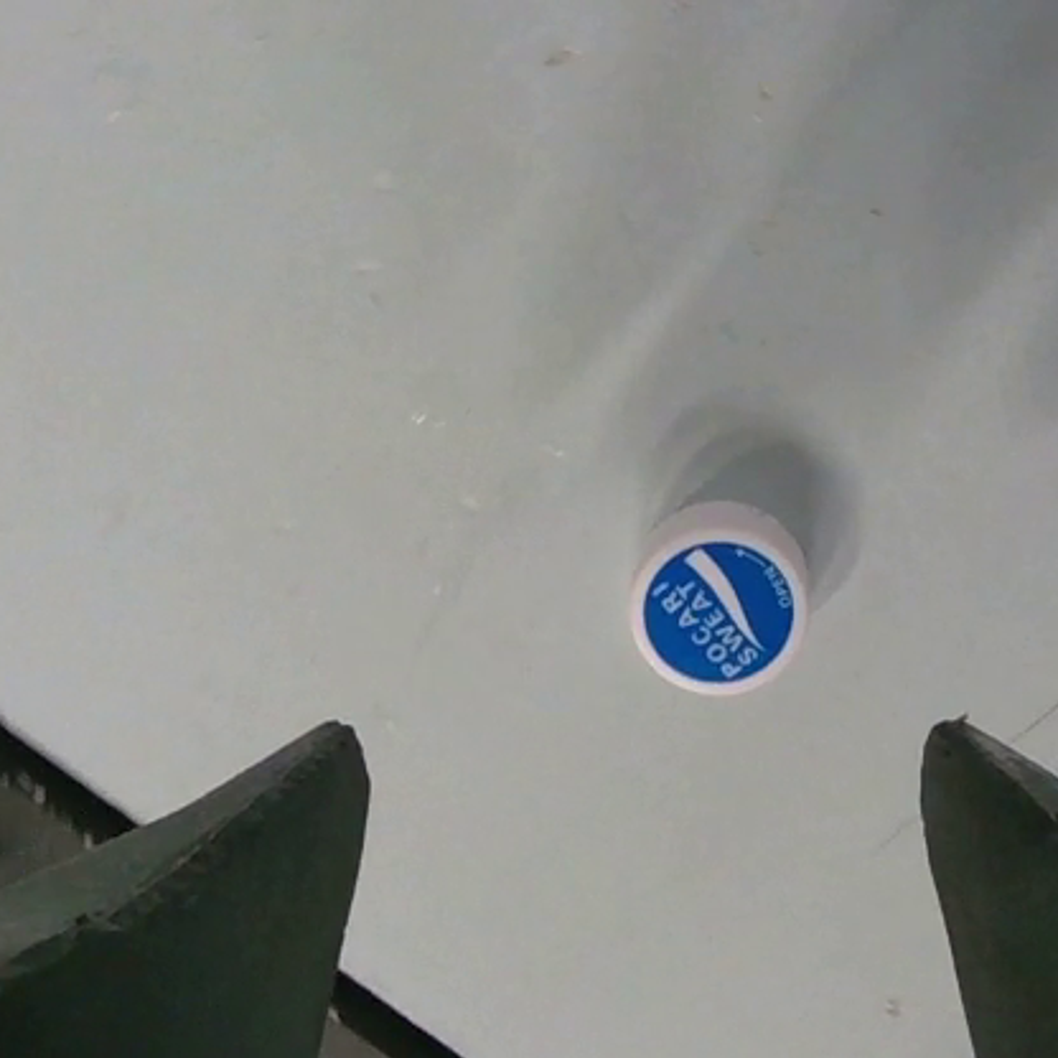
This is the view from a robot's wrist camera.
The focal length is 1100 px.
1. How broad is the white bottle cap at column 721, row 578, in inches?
approximately 1.1 in
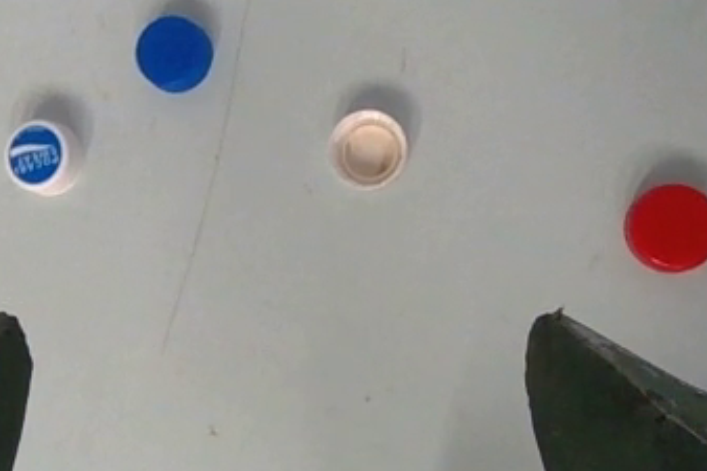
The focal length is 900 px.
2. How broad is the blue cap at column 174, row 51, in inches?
approximately 1.3 in
